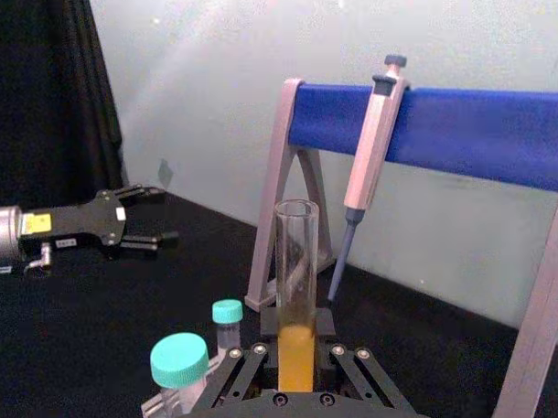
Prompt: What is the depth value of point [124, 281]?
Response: 0.509 meters.

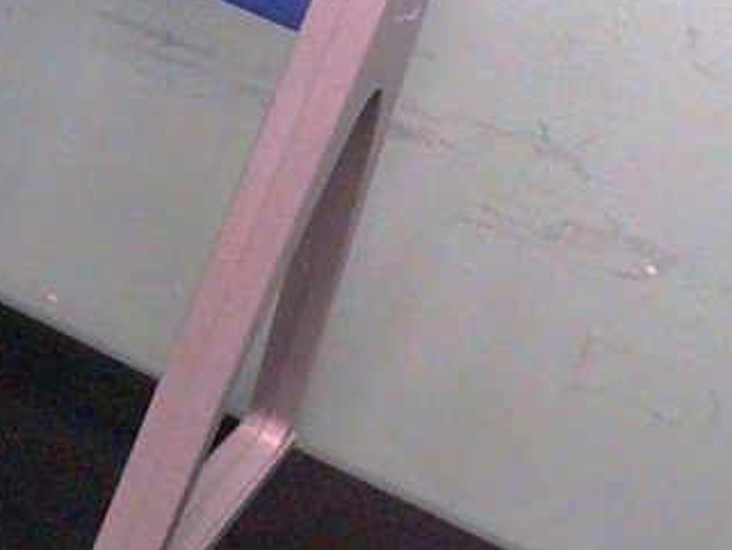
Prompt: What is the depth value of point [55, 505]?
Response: 0.343 meters.

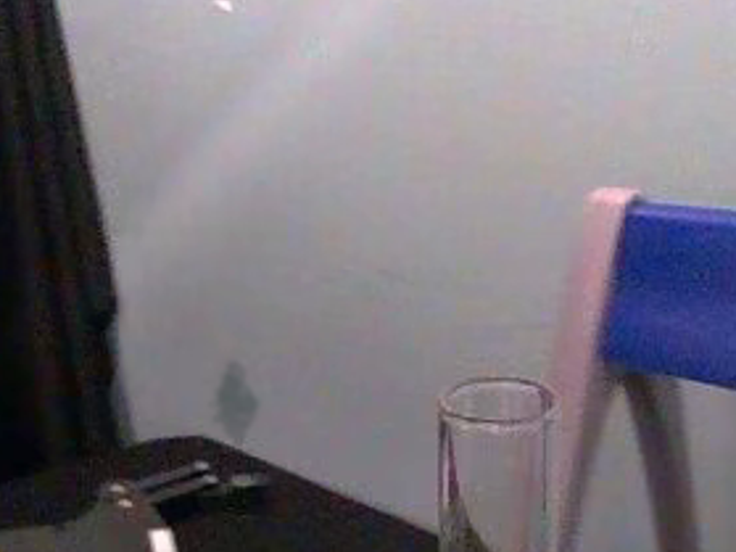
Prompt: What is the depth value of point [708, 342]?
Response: 0.400 meters.

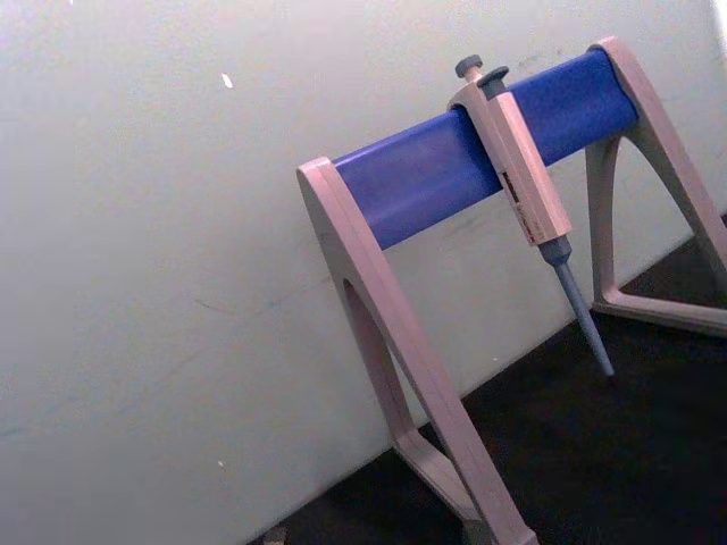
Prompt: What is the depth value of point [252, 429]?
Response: 0.394 meters.

